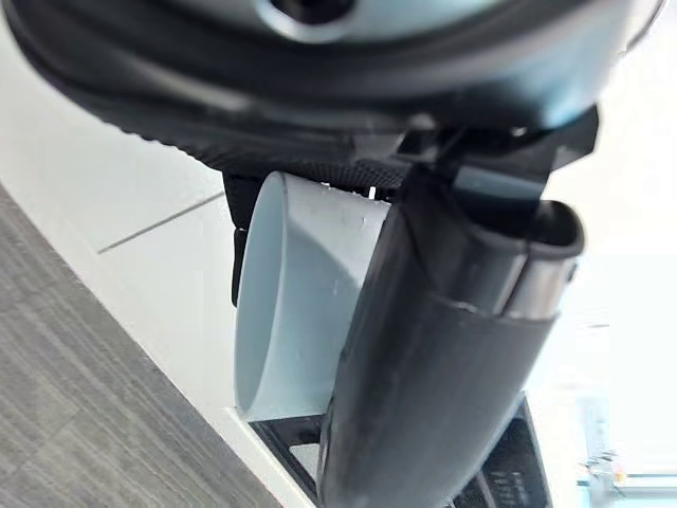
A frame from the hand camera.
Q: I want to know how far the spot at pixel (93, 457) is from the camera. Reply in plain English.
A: The spot at pixel (93, 457) is at a depth of 0.597 metres.
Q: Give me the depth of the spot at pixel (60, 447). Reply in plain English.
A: The spot at pixel (60, 447) is at a depth of 0.560 metres.
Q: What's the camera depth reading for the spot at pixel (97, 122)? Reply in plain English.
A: The camera's distance to the spot at pixel (97, 122) comes out to 0.472 metres.
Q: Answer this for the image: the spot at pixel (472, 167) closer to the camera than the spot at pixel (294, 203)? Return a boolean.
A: true
